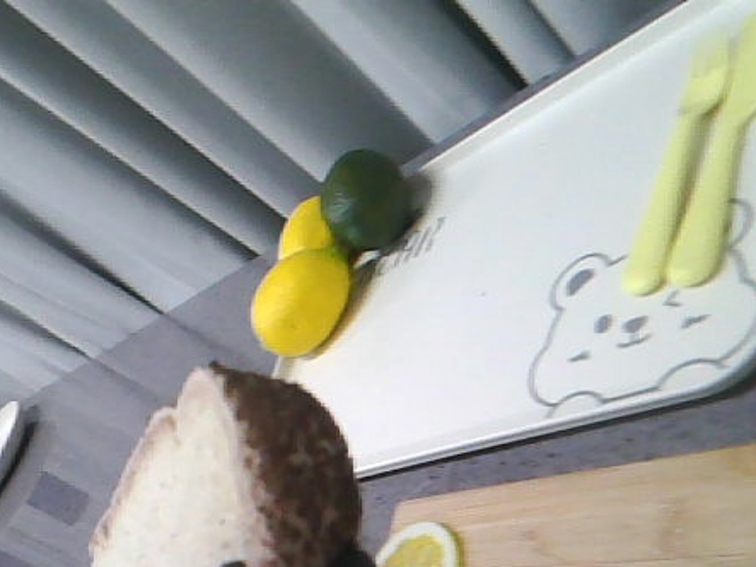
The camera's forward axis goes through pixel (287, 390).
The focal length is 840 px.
With axes x right, y down, z forward, give the vector in centimetres that goes from the camera to the lime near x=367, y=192. (5.6, -13.9, 59.0)
Hey, could you tell me where the bread sits relative to the gripper camera? Give me x, y, z in centimetres, with the axes defined as x right, y down, z forward. (-0.7, 1.1, 11.1)
